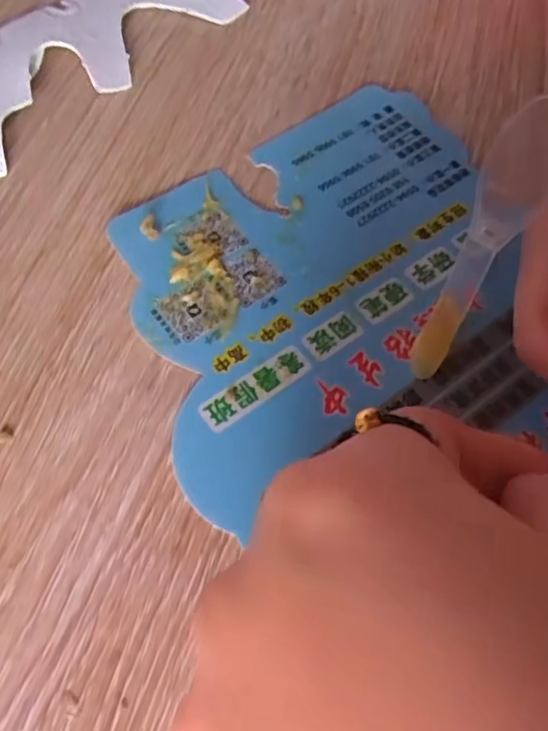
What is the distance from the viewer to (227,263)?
0.18 m

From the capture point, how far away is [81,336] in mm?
166

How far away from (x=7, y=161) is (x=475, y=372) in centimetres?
15.3

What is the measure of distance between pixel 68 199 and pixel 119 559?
110 millimetres

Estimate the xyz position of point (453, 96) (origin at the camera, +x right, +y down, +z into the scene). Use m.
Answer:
(0.063, -0.094, 0.221)

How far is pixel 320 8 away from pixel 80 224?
0.441 ft

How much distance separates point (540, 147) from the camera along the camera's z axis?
0.619 ft

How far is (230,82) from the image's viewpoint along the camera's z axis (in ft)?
0.71

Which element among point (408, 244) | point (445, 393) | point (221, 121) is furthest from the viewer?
point (221, 121)

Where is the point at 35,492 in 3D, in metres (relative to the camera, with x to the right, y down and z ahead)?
(-0.056, 0.030, 0.145)

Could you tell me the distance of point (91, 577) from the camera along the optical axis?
137 millimetres

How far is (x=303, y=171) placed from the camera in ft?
0.65

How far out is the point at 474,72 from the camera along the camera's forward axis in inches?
8.93

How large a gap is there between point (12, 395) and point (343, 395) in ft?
0.28

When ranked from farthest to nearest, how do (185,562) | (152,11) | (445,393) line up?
(152,11), (445,393), (185,562)

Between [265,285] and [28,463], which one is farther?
[265,285]

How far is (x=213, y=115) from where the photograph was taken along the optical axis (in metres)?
0.21

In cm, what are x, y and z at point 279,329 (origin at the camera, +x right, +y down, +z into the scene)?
(0.1, -1.0, 17.0)

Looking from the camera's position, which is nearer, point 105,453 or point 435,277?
point 105,453

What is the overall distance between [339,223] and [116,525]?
0.11 metres

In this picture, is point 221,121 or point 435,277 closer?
point 435,277

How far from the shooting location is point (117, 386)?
0.525 ft

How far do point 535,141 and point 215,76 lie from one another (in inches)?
4.29
